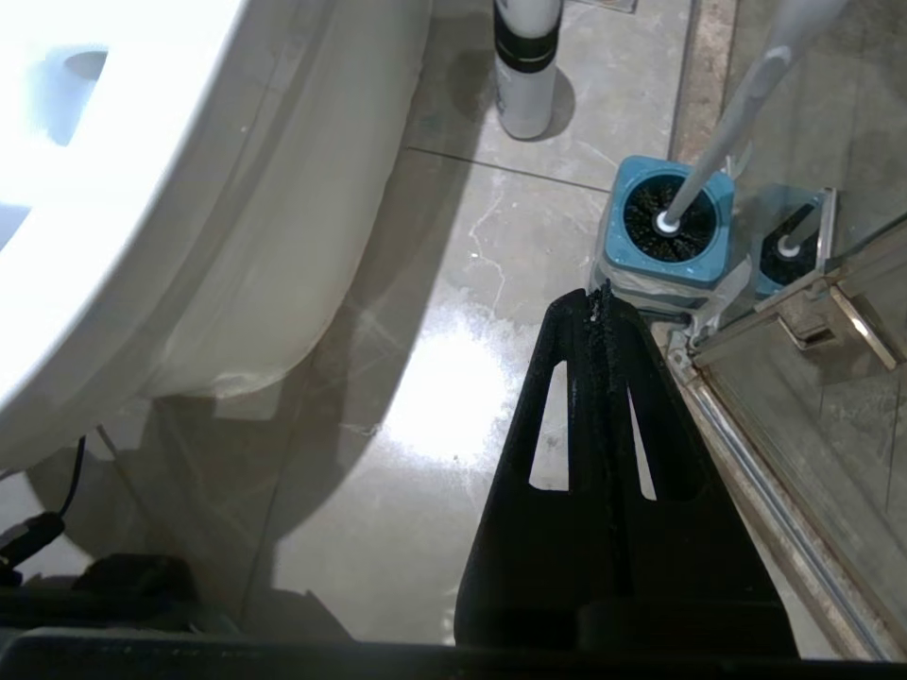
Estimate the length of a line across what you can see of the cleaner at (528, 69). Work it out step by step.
Real size ≈ 6.0 cm
Edge pixels: (495, 69), (556, 69)
Apparent size = 556 − 495 = 61 px
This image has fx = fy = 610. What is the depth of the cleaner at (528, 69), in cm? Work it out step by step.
Distance from the camera = focal length × real size ÷ apparent size = 610 × 6.0 ÷ 61 = 60.0 cm
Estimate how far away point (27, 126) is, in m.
0.453
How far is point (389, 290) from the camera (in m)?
0.678
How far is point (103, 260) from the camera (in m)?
0.254
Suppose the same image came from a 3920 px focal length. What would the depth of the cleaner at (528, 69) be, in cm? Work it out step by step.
Distance from the camera = focal length × real size ÷ apparent size = 3920 × 6.0 ÷ 61 = 385.6 cm
